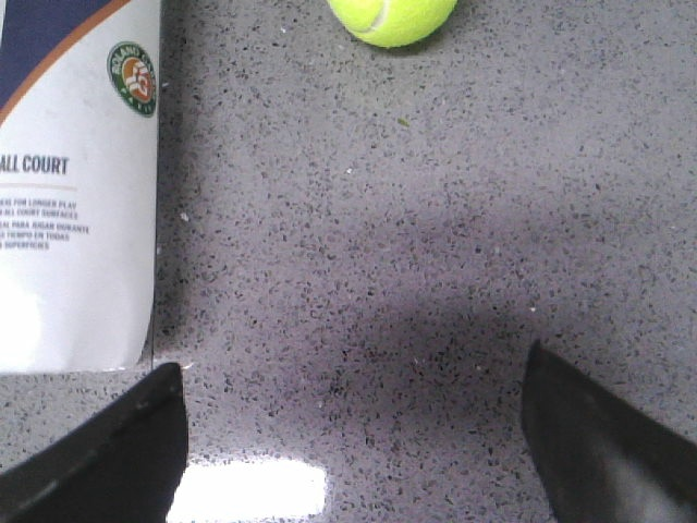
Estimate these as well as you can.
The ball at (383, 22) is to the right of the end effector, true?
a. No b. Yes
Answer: b. Yes
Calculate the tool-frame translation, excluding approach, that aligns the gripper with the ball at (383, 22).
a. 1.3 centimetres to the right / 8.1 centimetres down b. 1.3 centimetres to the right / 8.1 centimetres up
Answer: b. 1.3 centimetres to the right / 8.1 centimetres up
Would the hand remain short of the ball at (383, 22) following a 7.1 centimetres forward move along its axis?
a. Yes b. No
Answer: a. Yes
